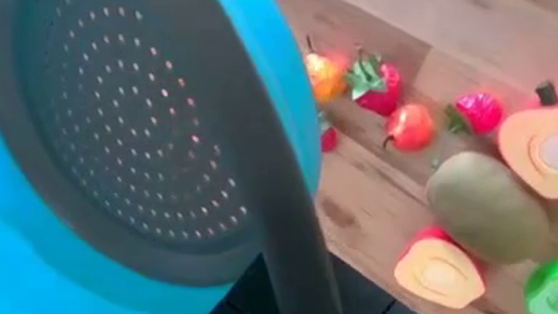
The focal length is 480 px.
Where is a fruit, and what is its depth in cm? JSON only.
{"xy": [491, 217], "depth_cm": 26.4}
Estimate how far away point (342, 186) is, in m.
0.381
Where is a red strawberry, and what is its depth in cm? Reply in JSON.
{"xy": [373, 77], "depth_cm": 31.0}
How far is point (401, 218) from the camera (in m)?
0.353
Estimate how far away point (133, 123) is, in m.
0.163
